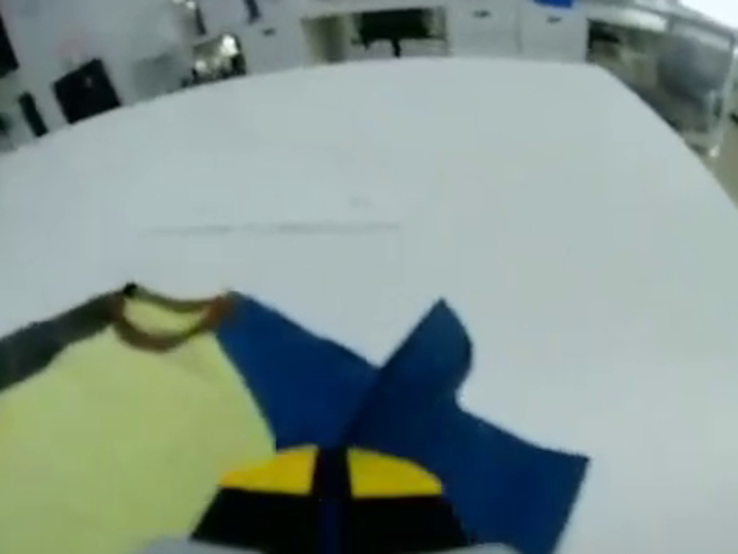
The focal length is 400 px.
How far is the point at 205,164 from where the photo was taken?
526mm

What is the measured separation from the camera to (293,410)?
0.238 metres

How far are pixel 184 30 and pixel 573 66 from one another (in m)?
2.264

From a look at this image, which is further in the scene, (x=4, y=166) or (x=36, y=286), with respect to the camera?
(x=4, y=166)

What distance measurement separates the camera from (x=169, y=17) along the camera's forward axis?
5.929 ft

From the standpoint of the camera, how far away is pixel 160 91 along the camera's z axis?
7.426 ft

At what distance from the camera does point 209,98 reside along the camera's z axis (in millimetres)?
791

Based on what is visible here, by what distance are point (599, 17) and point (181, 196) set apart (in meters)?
2.414

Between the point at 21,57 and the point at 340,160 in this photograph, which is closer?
the point at 340,160

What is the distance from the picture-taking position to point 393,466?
97 mm

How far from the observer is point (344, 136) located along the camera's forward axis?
52.3cm

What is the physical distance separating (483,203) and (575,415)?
9.02 inches

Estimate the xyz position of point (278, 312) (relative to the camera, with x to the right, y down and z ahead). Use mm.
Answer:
(-70, 28, 301)

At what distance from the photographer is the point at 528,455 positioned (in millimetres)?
186

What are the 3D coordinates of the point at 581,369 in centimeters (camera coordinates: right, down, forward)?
(14.7, 6.3, 23.8)

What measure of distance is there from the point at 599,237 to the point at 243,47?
2240 mm
